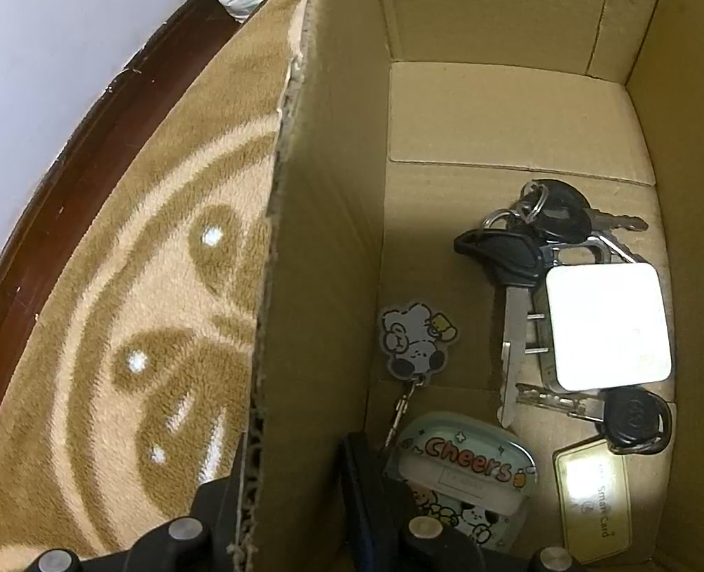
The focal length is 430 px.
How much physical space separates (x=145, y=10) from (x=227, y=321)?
1023 millimetres

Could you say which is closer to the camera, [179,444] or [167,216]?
[179,444]

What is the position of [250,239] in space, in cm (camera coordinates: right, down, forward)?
(-5.0, -2.4, 21.2)

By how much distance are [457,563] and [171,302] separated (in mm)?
188

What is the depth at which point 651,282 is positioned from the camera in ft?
0.451

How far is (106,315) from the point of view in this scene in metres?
0.216

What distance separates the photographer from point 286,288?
77mm

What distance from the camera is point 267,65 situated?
10.43 inches

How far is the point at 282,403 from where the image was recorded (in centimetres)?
7.5

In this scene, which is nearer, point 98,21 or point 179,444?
point 179,444

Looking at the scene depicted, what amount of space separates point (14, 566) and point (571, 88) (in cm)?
43.6

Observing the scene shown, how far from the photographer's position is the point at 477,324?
0.542 ft

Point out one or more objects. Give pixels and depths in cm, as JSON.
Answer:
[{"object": "white charger", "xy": [606, 327], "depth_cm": 13.7}]

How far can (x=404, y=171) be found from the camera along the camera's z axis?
19.2cm

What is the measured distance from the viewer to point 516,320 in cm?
15.9

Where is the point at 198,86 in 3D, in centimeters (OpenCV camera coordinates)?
(-10.5, -14.6, 27.4)

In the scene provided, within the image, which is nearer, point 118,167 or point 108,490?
point 108,490

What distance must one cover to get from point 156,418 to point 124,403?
23mm
